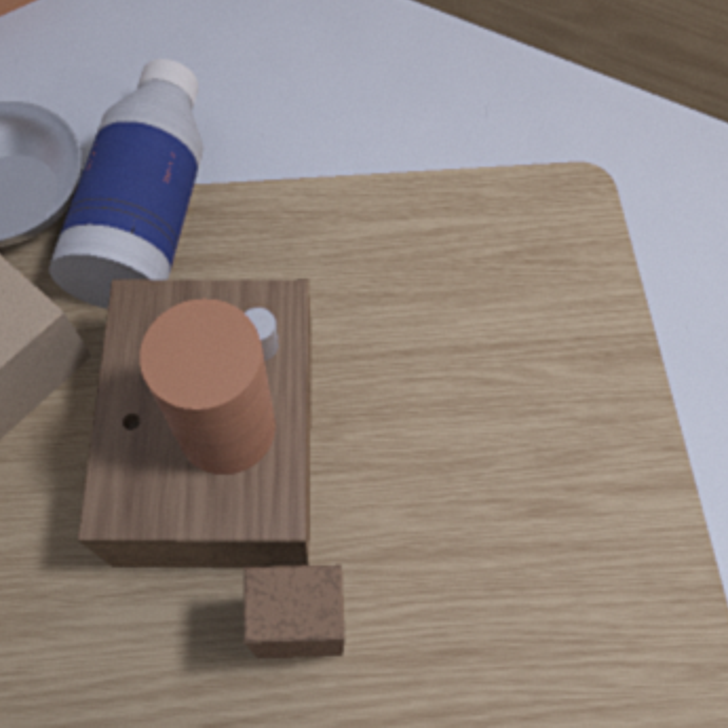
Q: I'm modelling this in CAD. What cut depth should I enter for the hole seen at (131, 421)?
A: 1.0 cm
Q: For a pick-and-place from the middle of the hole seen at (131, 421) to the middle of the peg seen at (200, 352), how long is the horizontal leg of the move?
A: 3.7 cm
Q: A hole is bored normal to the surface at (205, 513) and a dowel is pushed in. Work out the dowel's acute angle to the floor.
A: 90 degrees
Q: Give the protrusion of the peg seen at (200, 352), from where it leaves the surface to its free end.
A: 6.8 cm
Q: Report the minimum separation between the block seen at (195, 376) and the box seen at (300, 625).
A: 1.1 cm
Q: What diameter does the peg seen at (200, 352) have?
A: 3.8 cm
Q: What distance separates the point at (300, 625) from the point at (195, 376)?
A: 9.3 cm
